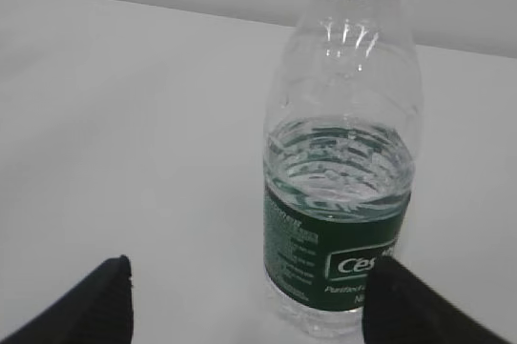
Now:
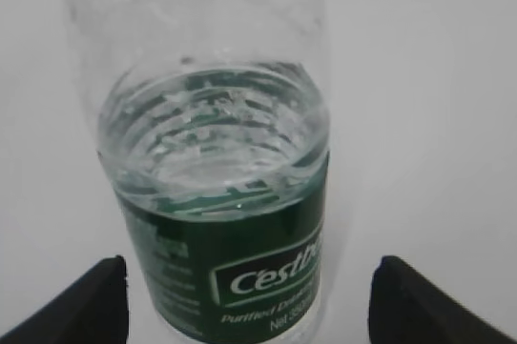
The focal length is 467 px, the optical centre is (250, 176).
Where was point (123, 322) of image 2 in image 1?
on the gripper
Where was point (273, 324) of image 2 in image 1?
[357, 298]
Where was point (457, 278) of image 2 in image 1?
[483, 292]
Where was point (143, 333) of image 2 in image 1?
[250, 301]
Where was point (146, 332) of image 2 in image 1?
[252, 300]
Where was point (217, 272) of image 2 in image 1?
[332, 255]
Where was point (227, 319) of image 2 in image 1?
[329, 289]
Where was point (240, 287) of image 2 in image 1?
[344, 267]
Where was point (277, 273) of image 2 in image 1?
[368, 261]
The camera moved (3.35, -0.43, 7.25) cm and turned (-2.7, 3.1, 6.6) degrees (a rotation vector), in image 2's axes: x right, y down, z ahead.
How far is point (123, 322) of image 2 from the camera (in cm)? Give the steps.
Same point in image 1: it moves with the camera, so can't triangulate
Estimated depth ≈ 11.6 cm
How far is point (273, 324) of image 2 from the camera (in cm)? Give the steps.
Same point in image 1: (357, 298)
Lens distortion: small
With the camera's turn undone = (357, 298) rotated by (2.7, -3.1, -6.6) degrees = (341, 262)
Disparity in x = 341 − 273 = 68 px
Pixels from centre = 341 − 250 = 91 px
Depth = (focal length × move right − pixels from centre × move ahead) / disparity = (467 × 3.35 − 91 × 7.25) / 68 = (1564.45 − 659.75) / 68 = 904.7 / 68 = 13.3 cm
